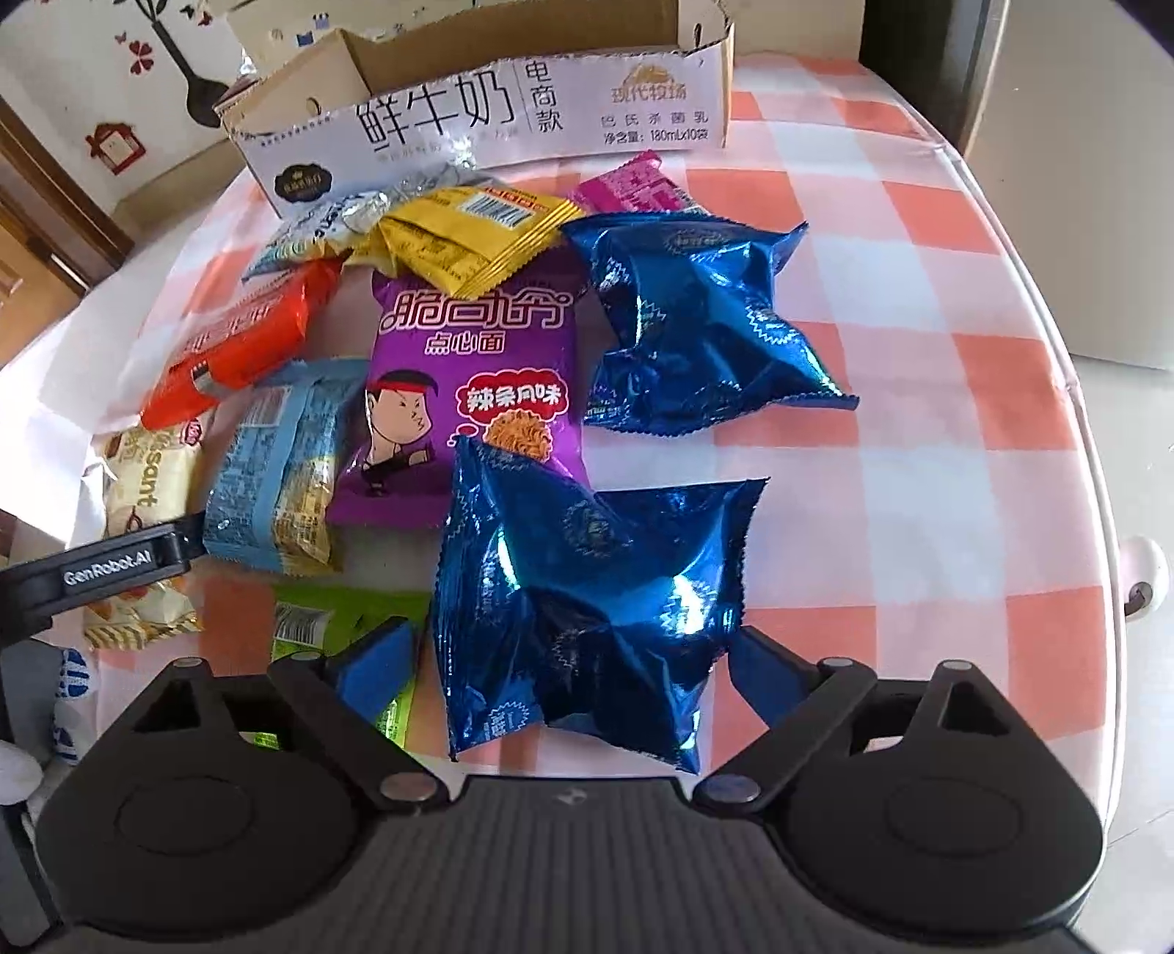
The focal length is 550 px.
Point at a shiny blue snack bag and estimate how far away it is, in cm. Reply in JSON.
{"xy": [580, 610], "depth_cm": 11.8}
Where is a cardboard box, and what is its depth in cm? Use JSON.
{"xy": [507, 84], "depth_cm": 21.0}
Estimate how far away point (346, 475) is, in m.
0.18
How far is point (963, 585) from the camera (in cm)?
15.2
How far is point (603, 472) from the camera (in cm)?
18.9
